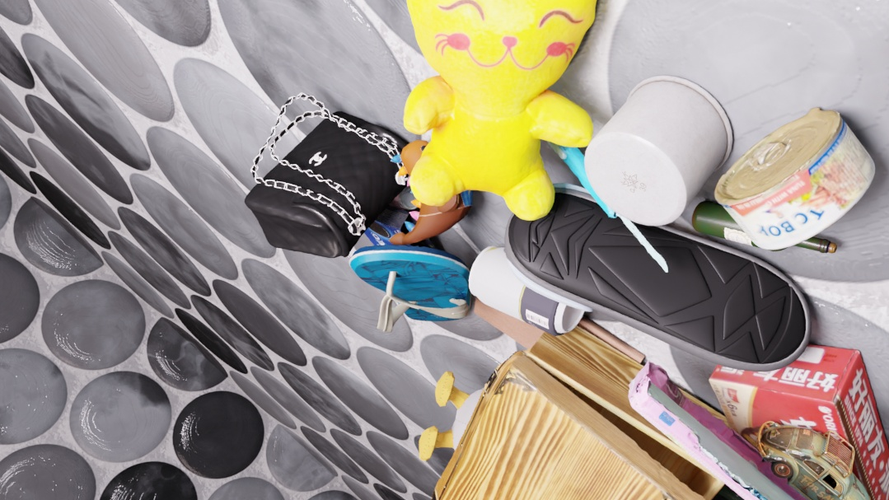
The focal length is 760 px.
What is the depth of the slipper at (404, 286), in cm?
85.5
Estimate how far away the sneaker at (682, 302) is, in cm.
65.6
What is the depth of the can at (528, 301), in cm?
78.5
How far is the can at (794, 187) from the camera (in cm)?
46.5
